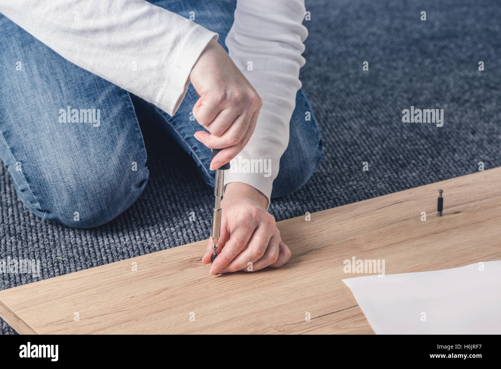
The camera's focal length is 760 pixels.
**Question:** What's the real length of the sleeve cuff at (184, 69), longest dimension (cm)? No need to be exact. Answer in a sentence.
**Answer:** The length of the sleeve cuff at (184, 69) is about 12 cm.

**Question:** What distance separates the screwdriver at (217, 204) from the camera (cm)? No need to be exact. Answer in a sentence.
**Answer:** From where the picture was taken, the screwdriver at (217, 204) is about 100 cm away.

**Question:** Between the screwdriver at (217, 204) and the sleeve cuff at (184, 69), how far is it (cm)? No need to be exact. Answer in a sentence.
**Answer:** The vector from the sleeve cuff at (184, 69) to the screwdriver at (217, 204) has a length of 18 cm.

